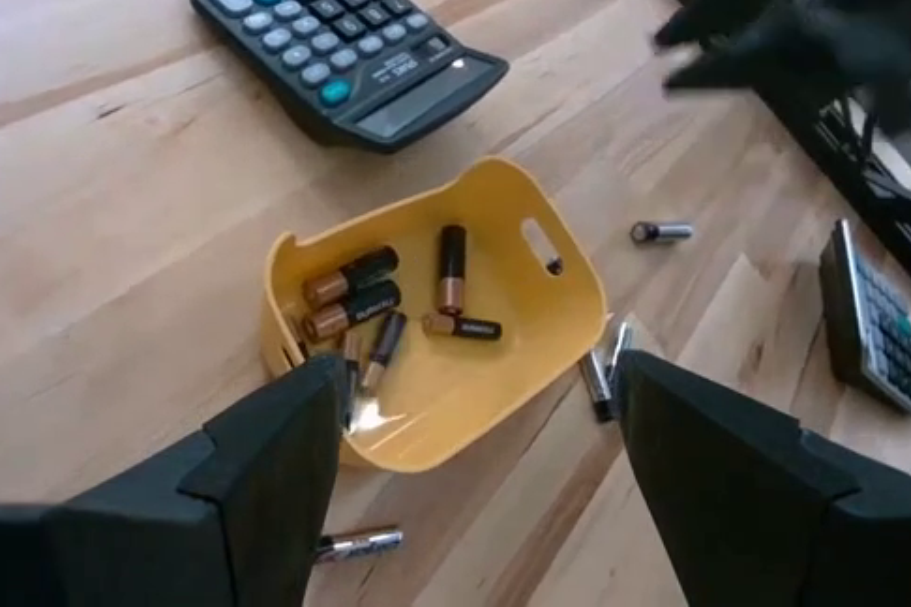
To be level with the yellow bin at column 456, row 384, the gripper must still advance 17cm.
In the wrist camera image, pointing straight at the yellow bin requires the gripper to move down.
